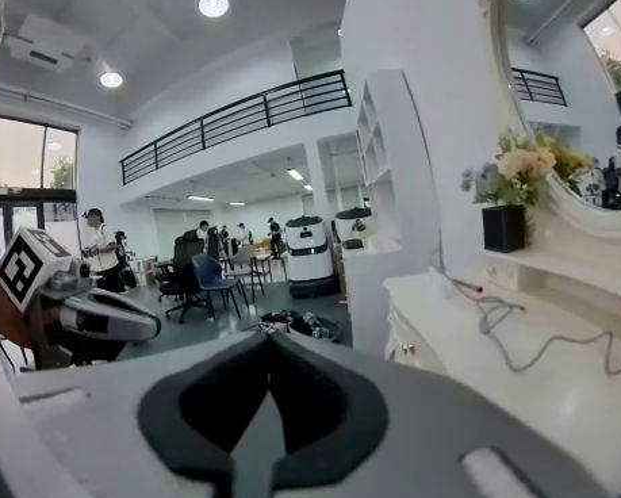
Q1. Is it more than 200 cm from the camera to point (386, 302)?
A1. no

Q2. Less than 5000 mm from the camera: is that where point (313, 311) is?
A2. yes

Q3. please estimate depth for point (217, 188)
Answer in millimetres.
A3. Looks like 4872 mm.

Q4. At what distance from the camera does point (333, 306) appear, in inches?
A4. It's roughly 103.2 in from the lens.

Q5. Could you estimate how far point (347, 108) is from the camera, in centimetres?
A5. Approximately 325.0 cm.

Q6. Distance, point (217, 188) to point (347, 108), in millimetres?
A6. My estimate is 3699 mm.

